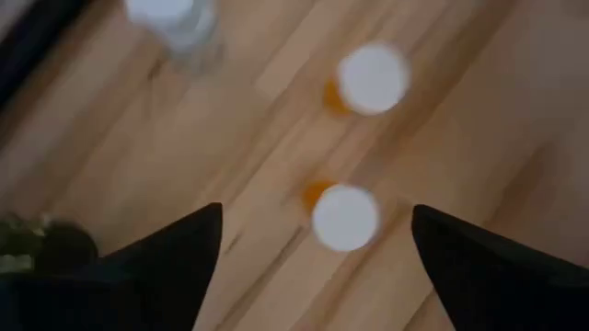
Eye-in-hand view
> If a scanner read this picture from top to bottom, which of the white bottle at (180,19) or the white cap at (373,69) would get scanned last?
the white cap
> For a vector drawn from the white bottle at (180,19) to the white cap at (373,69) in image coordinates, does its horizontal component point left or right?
right
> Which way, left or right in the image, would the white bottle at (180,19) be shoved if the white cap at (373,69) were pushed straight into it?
left
